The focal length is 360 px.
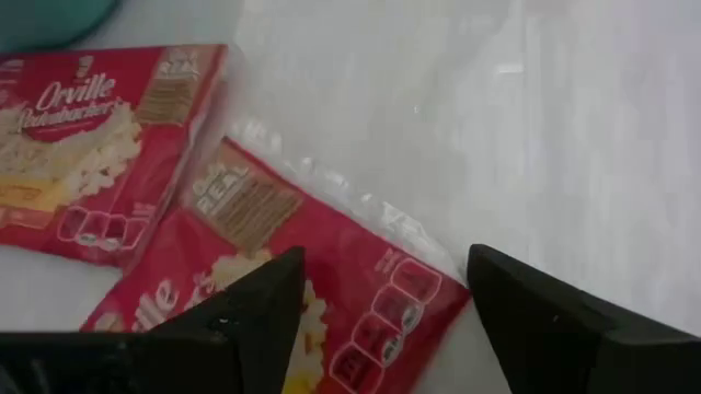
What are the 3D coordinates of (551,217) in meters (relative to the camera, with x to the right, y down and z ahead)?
(0.063, 0.006, 0.110)

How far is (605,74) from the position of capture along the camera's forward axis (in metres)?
0.120

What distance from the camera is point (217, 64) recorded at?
15.5cm

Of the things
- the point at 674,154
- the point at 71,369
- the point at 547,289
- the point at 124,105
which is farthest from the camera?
the point at 124,105

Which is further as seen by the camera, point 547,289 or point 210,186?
point 210,186

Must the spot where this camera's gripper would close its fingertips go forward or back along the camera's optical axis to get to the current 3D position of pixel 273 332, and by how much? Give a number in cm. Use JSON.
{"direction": "back", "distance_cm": 3.4}

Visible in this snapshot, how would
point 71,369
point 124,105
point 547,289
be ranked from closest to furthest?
point 71,369 < point 547,289 < point 124,105

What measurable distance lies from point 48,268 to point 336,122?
0.479 ft

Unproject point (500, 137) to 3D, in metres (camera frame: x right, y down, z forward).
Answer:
(0.052, -0.022, 0.123)

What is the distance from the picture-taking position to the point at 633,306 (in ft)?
0.318

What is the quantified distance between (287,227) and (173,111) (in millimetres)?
79

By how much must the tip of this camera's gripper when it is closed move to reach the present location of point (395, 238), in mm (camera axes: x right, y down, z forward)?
(4, -5, 10)

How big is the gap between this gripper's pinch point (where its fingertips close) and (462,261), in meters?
0.025

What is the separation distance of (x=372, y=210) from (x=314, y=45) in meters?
0.086

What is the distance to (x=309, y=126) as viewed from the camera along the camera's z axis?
147 mm

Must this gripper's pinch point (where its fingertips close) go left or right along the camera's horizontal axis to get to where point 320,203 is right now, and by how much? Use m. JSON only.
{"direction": "left", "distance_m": 0.021}

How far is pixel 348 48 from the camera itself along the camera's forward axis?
155 millimetres

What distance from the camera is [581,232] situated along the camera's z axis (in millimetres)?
107

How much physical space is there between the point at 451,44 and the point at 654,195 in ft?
0.286

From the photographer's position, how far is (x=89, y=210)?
0.480 ft

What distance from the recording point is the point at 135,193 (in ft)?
0.468

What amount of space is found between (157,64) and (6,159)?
90mm

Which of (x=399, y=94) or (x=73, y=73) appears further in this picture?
(x=73, y=73)

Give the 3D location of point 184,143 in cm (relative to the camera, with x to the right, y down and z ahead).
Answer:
(-6.9, -2.3, 14.6)

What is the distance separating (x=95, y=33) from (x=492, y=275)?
0.255m

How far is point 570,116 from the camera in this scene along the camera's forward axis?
119 millimetres

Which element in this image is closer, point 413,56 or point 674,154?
point 674,154
